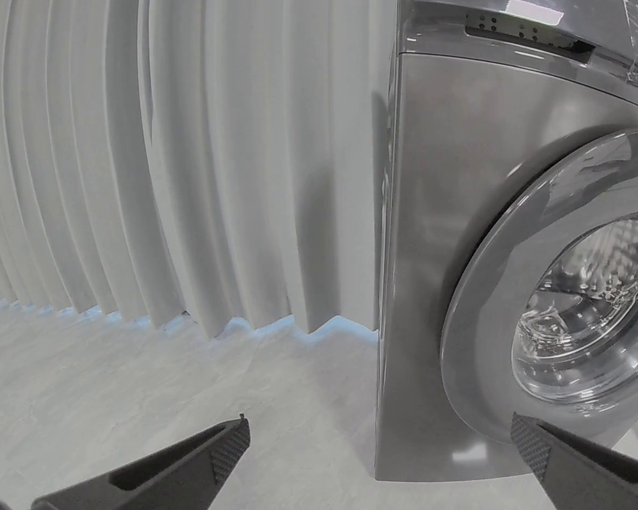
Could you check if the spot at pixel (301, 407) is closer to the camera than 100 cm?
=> Yes
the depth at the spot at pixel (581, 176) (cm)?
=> 17.2 cm
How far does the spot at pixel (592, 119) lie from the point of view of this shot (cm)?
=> 16.6 cm
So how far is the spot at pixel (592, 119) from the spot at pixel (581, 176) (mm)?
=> 62 mm
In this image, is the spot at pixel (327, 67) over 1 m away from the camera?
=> No
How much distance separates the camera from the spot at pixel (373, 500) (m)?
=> 0.448 m
